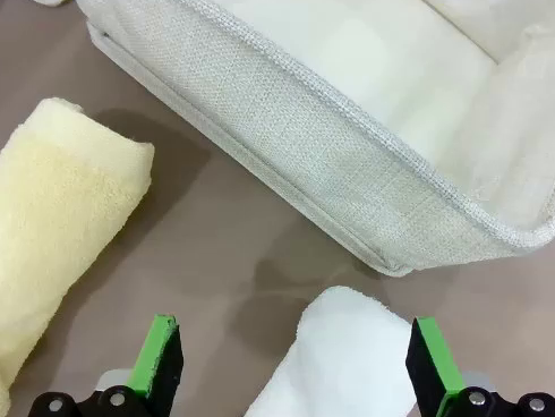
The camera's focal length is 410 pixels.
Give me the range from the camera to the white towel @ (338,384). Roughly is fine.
17 cm

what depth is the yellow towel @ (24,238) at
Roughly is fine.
17 cm

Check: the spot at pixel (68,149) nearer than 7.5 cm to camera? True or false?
false

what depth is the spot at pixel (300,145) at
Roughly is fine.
18 cm

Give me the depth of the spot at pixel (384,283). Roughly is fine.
25 cm

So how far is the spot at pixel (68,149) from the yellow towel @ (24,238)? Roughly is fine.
5 cm

